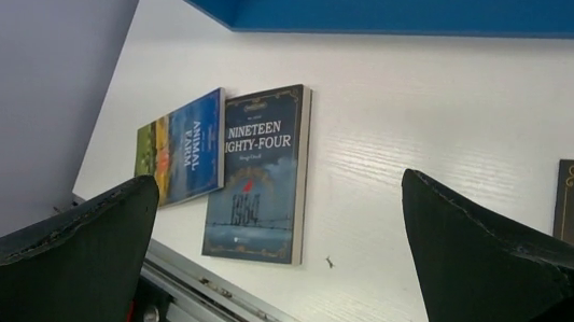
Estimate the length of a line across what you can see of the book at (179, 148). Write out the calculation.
True span ≈ 14.0 cm
Opposite edges: (178, 202), (180, 108)
Apparent span = √((180 - 178)² + (202 - 108)²) = 94 px
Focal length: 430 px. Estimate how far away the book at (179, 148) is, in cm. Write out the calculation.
Depth = focal length · true span / apparent span = 430 · 14.0 / 94 = 64.0 cm
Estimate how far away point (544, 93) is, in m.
0.375
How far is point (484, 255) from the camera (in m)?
0.084
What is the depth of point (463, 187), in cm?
39.4
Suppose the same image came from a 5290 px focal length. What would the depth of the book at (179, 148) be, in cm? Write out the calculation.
Depth = focal length · true span / apparent span = 5290 · 14.0 / 94 = 787.9 cm
